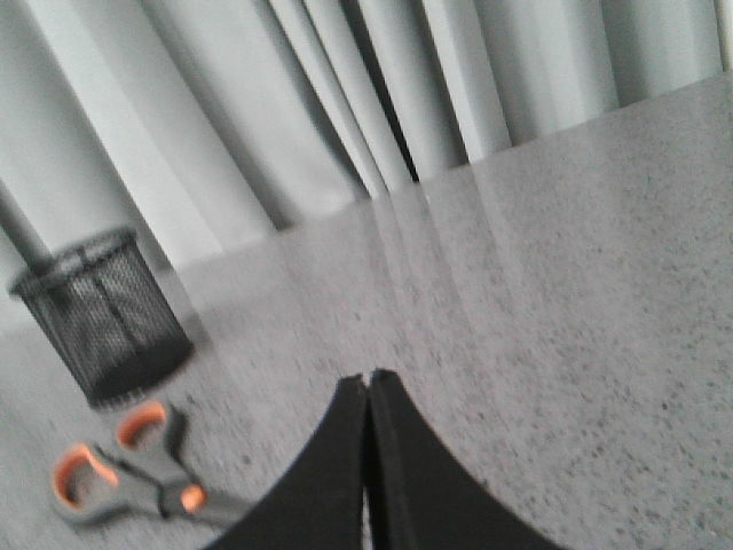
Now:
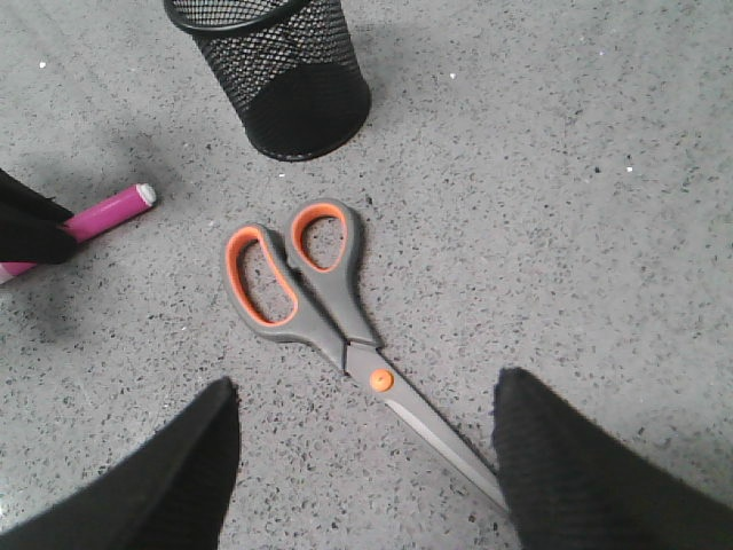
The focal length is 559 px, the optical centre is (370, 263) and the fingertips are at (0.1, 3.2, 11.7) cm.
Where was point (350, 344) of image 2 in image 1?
[167, 491]
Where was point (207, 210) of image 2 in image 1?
[37, 462]
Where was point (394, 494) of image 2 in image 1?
out of view
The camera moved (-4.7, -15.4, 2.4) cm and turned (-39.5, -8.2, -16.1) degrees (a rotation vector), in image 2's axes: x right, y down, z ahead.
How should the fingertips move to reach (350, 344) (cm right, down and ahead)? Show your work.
Same point in image 1: (167, 491)
Lens distortion: small
Without the rotation = (167, 491) rotated by (39.5, 8.2, 16.1) degrees = (258, 40)
Disparity in y = 40 − 344 = -304 px
Pixels from centre = 40 − 263 = -223 px
Depth = (focal length × move down − pixels from centre × move ahead) ÷ disparity = (559 × (-15.4) − (-223) × 2.4) ÷ (-304) = (-8608.6 − (-535.2)) ÷ (-304) = -8073.4 ÷ (-304) = 26.6 cm
Right of the camera = (x − centre x) × depth ÷ focal length = (350 − 370) × 26.6 ÷ 559 = -1.0 cm
Down from the camera = (y − centre y) × depth ÷ focal length = (344 − 263) × 26.6 ÷ 559 = 3.9 cm
From the fingertips = (right, down, depth) − fingertips = (-1.0, 3.9, 26.6) − (0.1, 3.2, 11.7) = (-1.1, 0.7, 14.9) cm
Between the fingers? no
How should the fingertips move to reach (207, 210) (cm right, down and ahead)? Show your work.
Same point in image 1: (37, 462)
Lens distortion: small
Without the rotation = (37, 462) rotated by (39.5, 8.2, 16.1) degrees = (139, -25)
Disparity in y = -25 − 210 = -235 px
Pixels from centre = -25 − 263 = -288 px
Depth = (focal length × move down − pixels from centre × move ahead) ÷ disparity = (559 × (-15.4) − (-288) × 2.4) ÷ (-235) = (-8608.6 − (-691.2)) ÷ (-235) = -7917.4 ÷ (-235) = 33.7 cm
Right of the camera = (x − centre x) × depth ÷ focal length = (207 − 370) × 33.7 ÷ 559 = -9.8 cm
Down from the camera = (y − centre y) × depth ÷ focal length = (210 − 263) × 33.7 ÷ 559 = -3.2 cm
From the fingertips = (right, down, depth) − fingertips = (-9.8, -3.2, 33.7) − (0.1, 3.2, 11.7) = (-9.9, -6.4, 22.0) cm
Between the fingers? no
